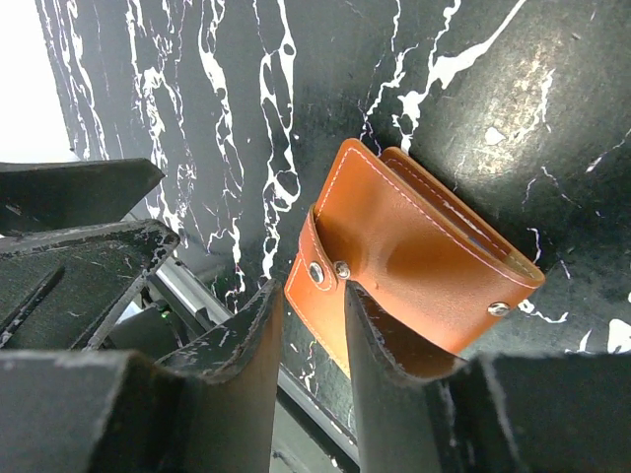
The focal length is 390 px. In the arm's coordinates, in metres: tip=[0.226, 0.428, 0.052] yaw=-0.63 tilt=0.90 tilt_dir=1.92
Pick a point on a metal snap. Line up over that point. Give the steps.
Metal snap: at (316, 273)
Where the gripper would land: (335, 280)
Gap right in the image ≈ -0.011 m
Gap up in the image ≈ 0.000 m
Image right, in the arm's axes = (cos(yaw), sin(yaw)) = (cos(-0.63), sin(-0.63)) = (0.808, -0.589)
Image up, in the arm's axes = (-sin(yaw), cos(yaw)) = (0.589, 0.808)
Move = gap right * image right + gap up * image up = -0.011 * (0.808, -0.589) + 0.000 * (0.589, 0.808) = (-0.009, 0.006) m
New position = tip + move = (0.226, 0.428) + (-0.009, 0.006) = (0.217, 0.434) m
Distance to move = sqrt((-0.009)^2 + 0.006^2) = 0.011 m
Already lined up (within 0.02 m)? 0.011 < 0.02, so yes
